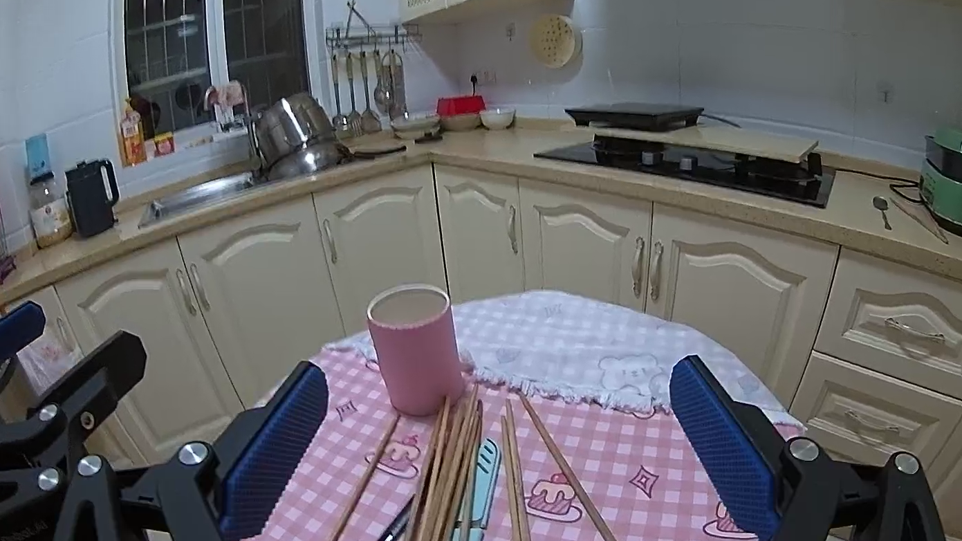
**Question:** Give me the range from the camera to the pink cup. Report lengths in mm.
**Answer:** 372 mm.

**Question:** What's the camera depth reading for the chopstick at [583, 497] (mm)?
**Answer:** 290 mm.

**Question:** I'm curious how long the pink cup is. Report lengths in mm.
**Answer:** 134 mm.

